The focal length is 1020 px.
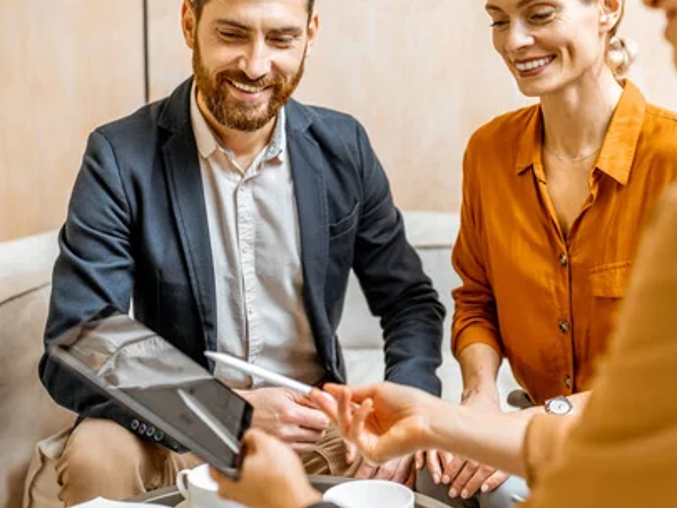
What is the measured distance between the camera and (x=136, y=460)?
5.63ft

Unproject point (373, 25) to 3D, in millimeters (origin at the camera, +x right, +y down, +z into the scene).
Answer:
(89, -583, 2583)

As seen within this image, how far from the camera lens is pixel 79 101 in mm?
2617

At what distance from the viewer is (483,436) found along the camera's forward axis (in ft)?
3.77

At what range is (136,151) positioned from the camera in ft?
6.20

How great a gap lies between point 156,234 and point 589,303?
0.78 meters

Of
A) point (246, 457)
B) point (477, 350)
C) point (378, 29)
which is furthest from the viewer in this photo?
point (378, 29)

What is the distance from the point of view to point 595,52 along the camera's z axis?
67.4 inches

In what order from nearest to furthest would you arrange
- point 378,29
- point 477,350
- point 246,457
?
point 246,457 < point 477,350 < point 378,29

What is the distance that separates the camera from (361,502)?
120 centimetres

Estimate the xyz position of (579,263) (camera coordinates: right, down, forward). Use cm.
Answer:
(41, 2, 170)

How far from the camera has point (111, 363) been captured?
1.09 m

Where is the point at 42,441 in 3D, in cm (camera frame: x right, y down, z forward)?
(-54, 34, 190)

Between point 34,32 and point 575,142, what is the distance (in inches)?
58.8

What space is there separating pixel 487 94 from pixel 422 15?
10.3 inches

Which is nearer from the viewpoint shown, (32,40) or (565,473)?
(565,473)

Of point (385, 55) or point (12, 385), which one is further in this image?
point (385, 55)

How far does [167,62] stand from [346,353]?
86 cm

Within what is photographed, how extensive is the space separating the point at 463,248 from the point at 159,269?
566 mm

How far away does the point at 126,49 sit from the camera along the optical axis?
102 inches

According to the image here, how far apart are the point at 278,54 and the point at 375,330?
0.87 metres

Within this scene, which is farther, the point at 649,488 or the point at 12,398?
the point at 12,398

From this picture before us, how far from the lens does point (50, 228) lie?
2.69 m
